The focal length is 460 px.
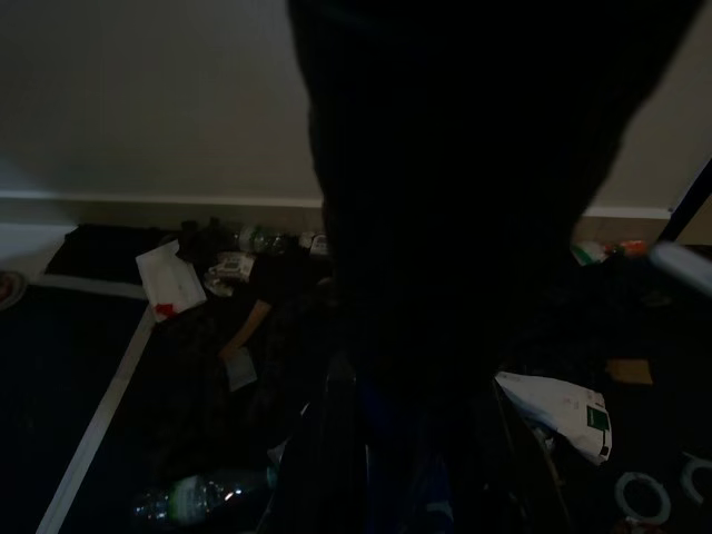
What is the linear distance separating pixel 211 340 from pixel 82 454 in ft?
0.865

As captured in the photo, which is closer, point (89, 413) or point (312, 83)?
point (312, 83)

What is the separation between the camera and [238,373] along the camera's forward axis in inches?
30.04

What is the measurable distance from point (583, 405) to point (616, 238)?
35.0 cm

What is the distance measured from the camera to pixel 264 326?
818 mm

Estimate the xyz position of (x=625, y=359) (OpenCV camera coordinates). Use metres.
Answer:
(0.418, 0.146, 0.714)

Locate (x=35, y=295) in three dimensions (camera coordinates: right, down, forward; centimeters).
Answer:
(-67.3, 5.7, 92.5)

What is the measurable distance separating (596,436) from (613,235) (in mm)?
381

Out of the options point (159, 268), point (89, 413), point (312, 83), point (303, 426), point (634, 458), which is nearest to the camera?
point (312, 83)

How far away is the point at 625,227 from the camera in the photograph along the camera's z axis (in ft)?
2.629

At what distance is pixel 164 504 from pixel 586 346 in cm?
66.3

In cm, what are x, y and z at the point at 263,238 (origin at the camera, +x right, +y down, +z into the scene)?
(-19.7, -5.8, 90.9)

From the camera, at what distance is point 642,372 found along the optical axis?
0.701 m

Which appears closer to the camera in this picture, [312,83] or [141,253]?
[312,83]

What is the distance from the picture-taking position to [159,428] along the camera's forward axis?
720mm

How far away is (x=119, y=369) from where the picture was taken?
806 mm

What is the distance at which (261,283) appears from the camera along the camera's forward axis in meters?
0.875

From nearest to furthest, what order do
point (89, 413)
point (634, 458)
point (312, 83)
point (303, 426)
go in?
point (312, 83), point (303, 426), point (634, 458), point (89, 413)

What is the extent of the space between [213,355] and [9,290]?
0.503m

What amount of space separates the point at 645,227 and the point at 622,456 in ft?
1.305

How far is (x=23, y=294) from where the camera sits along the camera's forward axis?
0.930 meters

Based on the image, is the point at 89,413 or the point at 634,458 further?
the point at 89,413

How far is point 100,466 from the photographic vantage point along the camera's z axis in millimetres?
710
